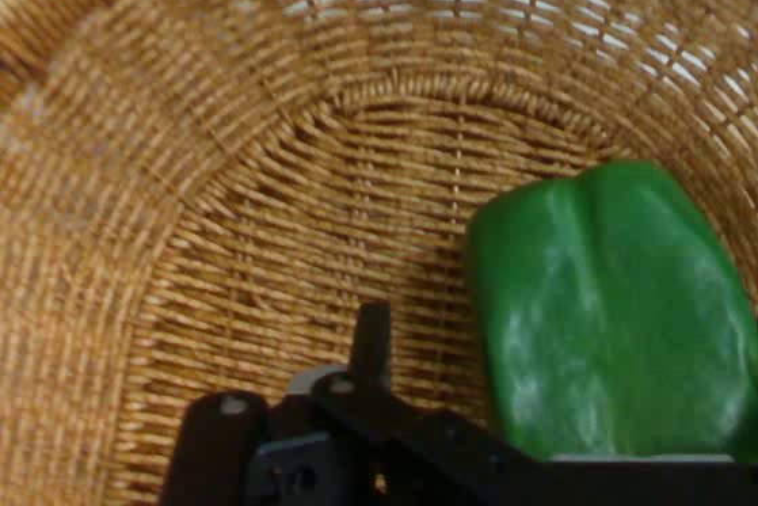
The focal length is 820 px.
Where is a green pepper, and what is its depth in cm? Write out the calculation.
Position in the image: (617, 308)
Endpoints: (485, 355), (750, 302)
Size in pixels = sqrt((750 - 485)^2 + (355 - 302)^2) = 270 px
Real size ≈ 5.8 cm
Distance from the camera = focal length * real size / size in pixels = 820 * 5.8 / 270 = 17.6 cm
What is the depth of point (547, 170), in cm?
24.7
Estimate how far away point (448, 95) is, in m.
0.251
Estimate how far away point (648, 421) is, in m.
0.169
